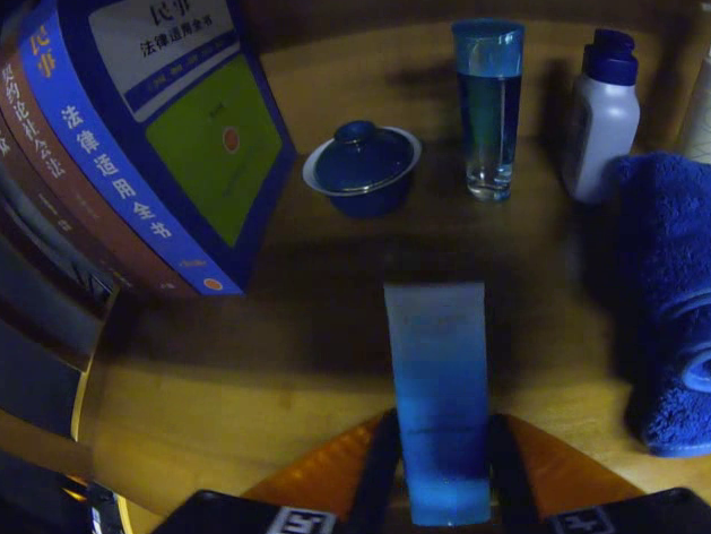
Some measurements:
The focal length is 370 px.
**Pixel column 545, row 394 is how far from the camera? Reply in plain English.**
Close to 149 mm.

**What distance separates the wooden countertop at column 223, row 397 from the camera? Reply in plain English.**
The depth is 199 mm.

**What distance separates pixel column 545, row 394 from the wooden countertop at column 223, row 397? Reply in plain English.**
Approximately 178 mm.

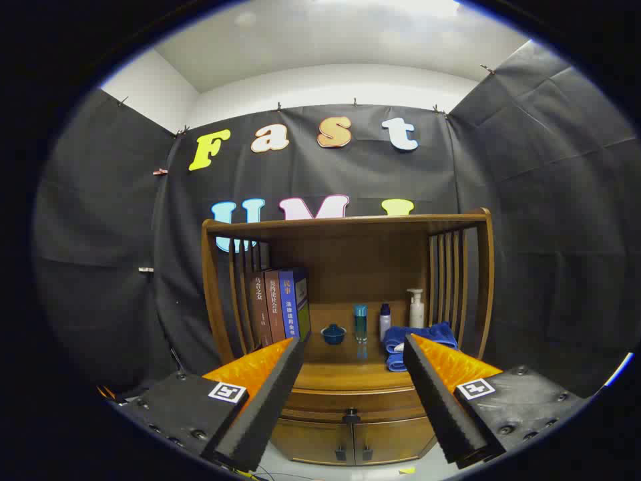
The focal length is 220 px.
**The small blue lidded bowl at column 333, row 334 is how far from the camera? Reply in plain English.**
Close to 576 mm.

**What distance separates the white pump bottle at column 416, row 308 from the camera? Reply in plain English.**
The depth is 577 mm.

**What distance separates the countertop at column 346, row 377 from the folded blue towel at column 441, row 336? Reply in plain English.**
Approximately 251 mm.

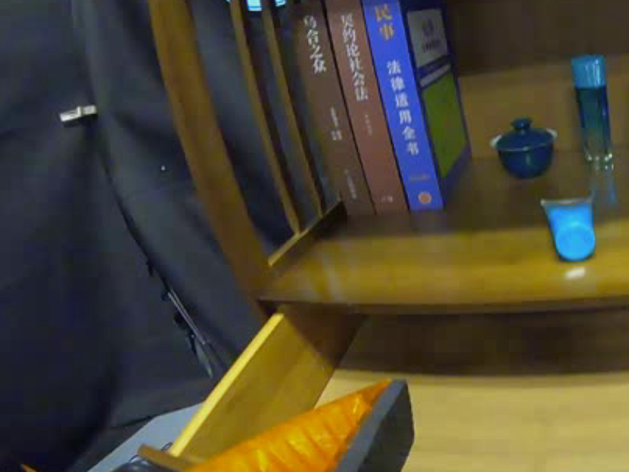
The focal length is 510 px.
**The small light-blue cup at column 573, row 228 is how far from the camera? Reply in plain English.**
Close to 334 mm.

**What distance separates the dark blue lidded cup at column 523, row 148 from the camera? Reply in plain English.**
The depth is 496 mm.

**What distance separates pixel column 125, row 380 from pixel column 131, row 401? Reply in plain English.**
Approximately 85 mm.

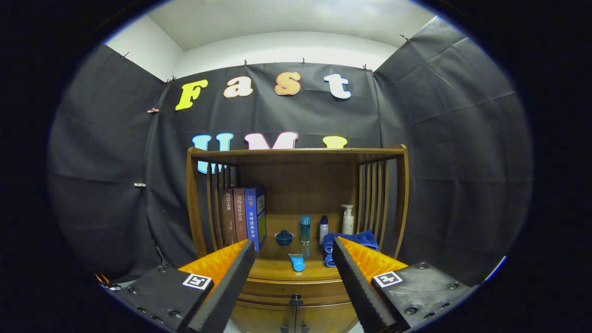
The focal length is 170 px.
**The white pump dispenser at column 347, row 220 is how far from the camera? Reply in plain English.**
Close to 614 mm.

**What distance separates the small light-blue squeeze tube at column 297, row 262 from the camera? Reply in plain English.**
The depth is 426 mm.

**What distance separates the small light-blue squeeze tube at column 297, row 262 from the round dark-blue lidded pot at column 283, row 237? Reply in plain English.**
Approximately 161 mm.

